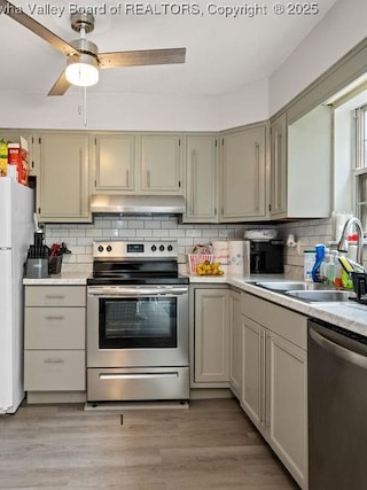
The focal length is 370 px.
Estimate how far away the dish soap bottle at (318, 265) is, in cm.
243.6
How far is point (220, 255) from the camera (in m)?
3.223
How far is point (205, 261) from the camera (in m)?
3.191
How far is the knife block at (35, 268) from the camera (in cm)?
277.9
